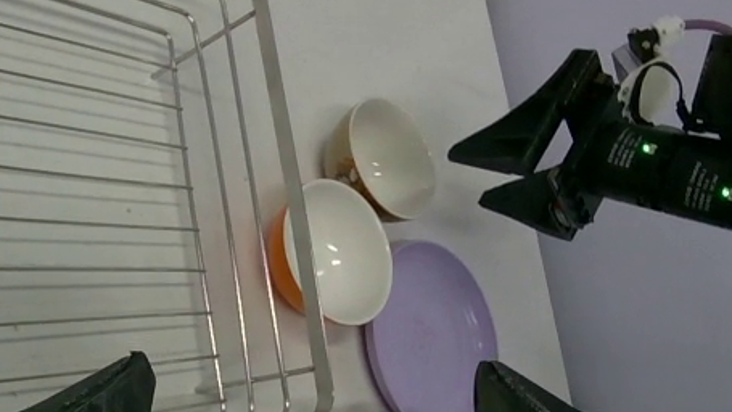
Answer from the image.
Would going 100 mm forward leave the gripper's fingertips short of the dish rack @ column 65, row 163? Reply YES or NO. YES
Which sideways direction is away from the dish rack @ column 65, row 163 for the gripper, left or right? right
